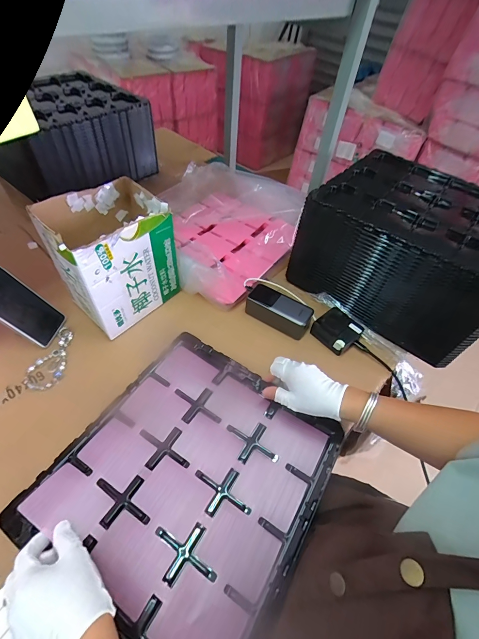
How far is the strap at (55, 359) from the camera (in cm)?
54.5
